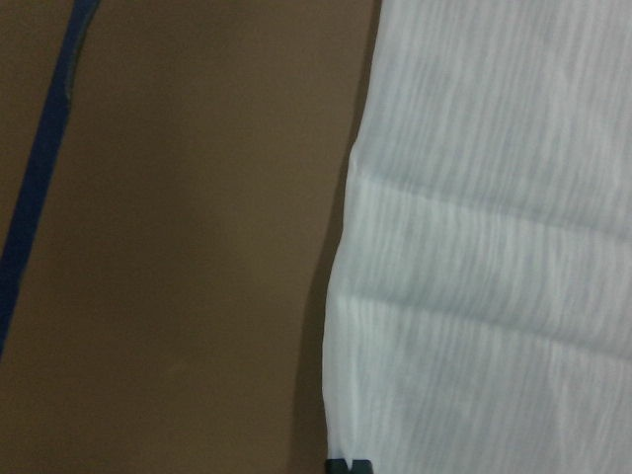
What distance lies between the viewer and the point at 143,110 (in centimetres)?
16.8

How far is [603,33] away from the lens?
171mm

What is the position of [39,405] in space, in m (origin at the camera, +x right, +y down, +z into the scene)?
(-0.099, 0.059, 0.164)

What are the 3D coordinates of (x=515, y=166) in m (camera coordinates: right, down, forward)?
(0.073, -0.027, 0.169)

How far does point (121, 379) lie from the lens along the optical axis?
16.5cm

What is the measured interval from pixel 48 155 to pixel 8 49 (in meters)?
0.04

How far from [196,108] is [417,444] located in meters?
0.15

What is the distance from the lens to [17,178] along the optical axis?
166 millimetres

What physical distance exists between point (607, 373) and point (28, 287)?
8.38 inches

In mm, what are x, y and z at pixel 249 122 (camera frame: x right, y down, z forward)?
(-25, -43, 168)

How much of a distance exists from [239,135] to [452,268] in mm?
91

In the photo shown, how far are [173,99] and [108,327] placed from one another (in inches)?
3.39

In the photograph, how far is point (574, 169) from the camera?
169 millimetres

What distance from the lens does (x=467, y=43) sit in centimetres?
17.0

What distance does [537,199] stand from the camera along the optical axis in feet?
0.55

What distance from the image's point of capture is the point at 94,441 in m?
0.16

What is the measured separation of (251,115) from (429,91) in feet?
0.21

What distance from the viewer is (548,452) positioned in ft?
0.55
